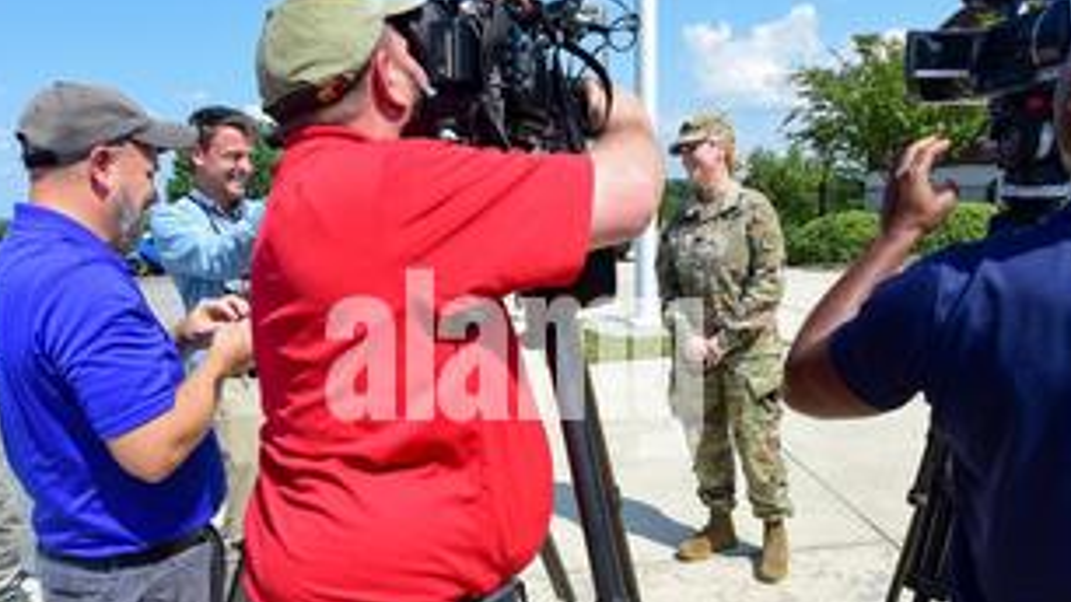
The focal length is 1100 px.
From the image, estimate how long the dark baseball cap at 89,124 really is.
1 ft

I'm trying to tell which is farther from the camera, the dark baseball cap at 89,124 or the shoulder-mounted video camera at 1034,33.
the dark baseball cap

